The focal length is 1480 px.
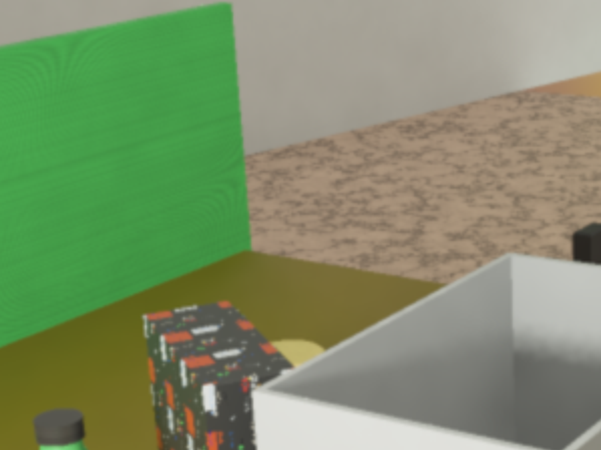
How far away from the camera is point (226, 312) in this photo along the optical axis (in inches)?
39.91

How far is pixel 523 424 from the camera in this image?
1.103m

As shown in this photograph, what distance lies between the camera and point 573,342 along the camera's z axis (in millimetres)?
1058

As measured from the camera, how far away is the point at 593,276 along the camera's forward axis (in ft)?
3.393

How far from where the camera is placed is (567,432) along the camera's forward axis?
1080 millimetres

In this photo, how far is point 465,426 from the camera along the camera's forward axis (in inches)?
41.17

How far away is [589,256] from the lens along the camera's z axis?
255.4cm

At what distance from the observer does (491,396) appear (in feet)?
3.517

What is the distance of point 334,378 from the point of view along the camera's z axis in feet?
2.976
